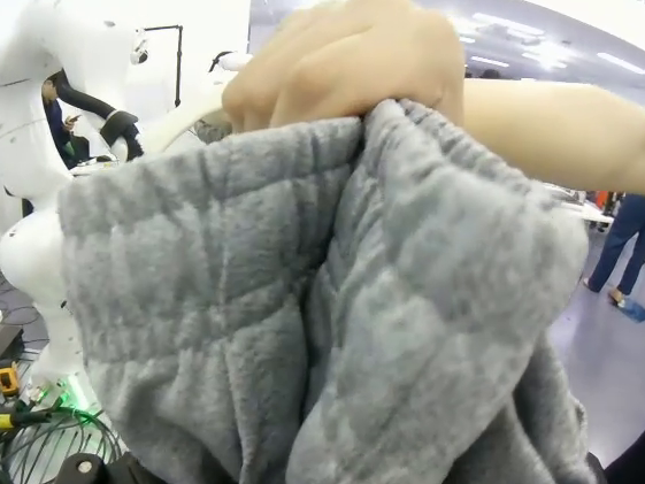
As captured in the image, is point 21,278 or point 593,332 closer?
point 21,278

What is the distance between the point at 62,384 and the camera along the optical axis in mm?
635

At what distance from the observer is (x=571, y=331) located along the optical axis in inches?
94.25

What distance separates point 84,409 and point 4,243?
0.352m

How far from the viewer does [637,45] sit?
3.649 metres

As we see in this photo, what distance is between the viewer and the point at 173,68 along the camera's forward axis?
7.397 ft

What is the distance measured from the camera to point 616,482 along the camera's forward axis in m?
0.395

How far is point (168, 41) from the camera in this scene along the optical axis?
2180 mm

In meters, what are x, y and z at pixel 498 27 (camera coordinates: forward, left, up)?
(4.859, -2.390, 3.006)

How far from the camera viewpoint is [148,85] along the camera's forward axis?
2301 mm

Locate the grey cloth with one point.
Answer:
(308,323)

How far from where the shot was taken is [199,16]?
337.3 cm

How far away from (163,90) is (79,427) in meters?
2.183

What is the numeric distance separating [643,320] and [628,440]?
1.543 m

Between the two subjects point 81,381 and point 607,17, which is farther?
point 607,17

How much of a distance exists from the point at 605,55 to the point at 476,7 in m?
2.071

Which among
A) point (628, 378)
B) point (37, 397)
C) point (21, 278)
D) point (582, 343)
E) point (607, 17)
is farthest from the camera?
point (607, 17)

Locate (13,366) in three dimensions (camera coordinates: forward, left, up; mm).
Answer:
(674, 654, -248)
